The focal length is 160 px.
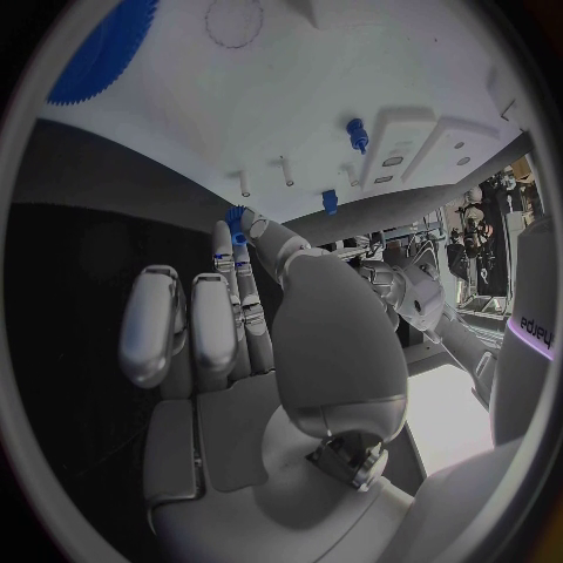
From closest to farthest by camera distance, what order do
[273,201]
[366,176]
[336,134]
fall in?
[336,134], [366,176], [273,201]

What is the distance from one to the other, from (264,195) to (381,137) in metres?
0.136

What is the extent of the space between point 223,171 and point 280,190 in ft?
0.255

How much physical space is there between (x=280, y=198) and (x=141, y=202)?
171 mm

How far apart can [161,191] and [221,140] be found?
0.287 ft

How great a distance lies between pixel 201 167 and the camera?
11.0cm

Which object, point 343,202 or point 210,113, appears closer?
point 210,113

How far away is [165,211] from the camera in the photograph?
0.165 m

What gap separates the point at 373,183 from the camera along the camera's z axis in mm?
171

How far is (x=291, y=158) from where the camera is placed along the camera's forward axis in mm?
128

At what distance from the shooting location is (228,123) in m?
0.081

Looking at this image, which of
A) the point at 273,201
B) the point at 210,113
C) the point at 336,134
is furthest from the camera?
the point at 273,201

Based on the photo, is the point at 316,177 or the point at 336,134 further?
the point at 316,177

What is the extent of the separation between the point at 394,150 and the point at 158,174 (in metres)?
0.220

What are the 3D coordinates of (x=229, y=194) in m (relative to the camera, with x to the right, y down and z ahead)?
(-0.052, -0.077, 0.160)

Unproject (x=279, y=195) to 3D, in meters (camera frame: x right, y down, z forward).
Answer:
(0.004, -0.088, 0.190)

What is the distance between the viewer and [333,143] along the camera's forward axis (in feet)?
0.373

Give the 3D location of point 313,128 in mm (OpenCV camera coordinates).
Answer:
(28, -93, 97)

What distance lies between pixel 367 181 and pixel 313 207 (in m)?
0.096

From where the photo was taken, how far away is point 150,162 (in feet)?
0.294

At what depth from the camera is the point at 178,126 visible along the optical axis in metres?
0.069

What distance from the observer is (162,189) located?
126 mm

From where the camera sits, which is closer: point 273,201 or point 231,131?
point 231,131
